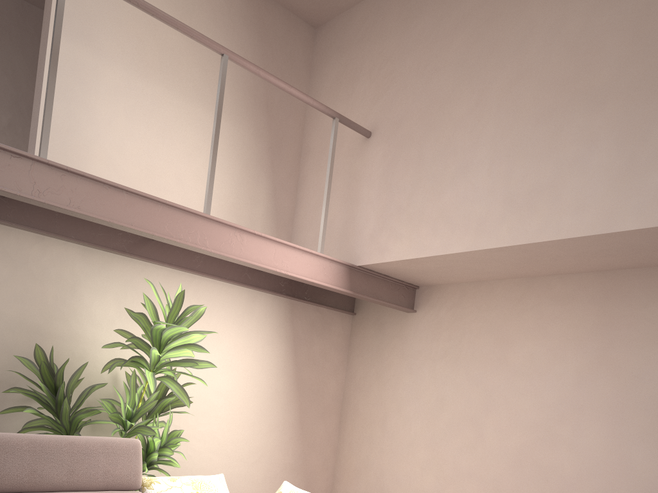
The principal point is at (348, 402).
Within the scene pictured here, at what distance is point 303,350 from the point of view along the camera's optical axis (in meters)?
4.81

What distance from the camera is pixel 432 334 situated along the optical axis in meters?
4.48

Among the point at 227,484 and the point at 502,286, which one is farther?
the point at 227,484

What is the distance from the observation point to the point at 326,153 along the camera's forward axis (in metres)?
4.52

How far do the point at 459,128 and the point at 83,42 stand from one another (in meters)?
2.36

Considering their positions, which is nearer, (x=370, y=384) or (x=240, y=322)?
(x=240, y=322)

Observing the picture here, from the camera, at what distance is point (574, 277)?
12.1 ft

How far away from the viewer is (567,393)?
3.66m

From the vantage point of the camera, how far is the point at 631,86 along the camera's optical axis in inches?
112

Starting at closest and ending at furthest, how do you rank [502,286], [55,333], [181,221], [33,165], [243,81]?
[33,165] < [181,221] < [55,333] < [502,286] < [243,81]

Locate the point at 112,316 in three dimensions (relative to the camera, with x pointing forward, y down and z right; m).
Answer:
(3.73, -0.55, -1.51)

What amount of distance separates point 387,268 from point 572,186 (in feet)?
4.66

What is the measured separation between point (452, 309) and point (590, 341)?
1.10 m

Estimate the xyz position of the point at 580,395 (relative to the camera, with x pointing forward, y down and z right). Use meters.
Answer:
(3.60, -0.04, 1.43)

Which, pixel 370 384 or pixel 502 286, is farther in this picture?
pixel 370 384

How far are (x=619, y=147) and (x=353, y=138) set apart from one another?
206cm

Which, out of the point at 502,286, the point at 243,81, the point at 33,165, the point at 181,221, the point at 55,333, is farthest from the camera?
the point at 243,81

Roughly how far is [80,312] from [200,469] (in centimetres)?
136

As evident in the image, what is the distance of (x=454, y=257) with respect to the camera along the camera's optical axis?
11.9 ft

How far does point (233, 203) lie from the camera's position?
437 centimetres

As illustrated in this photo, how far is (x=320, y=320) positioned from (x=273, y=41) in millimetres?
2166

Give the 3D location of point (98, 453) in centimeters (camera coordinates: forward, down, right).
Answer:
(283, 25, -121)

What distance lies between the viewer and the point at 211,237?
338cm
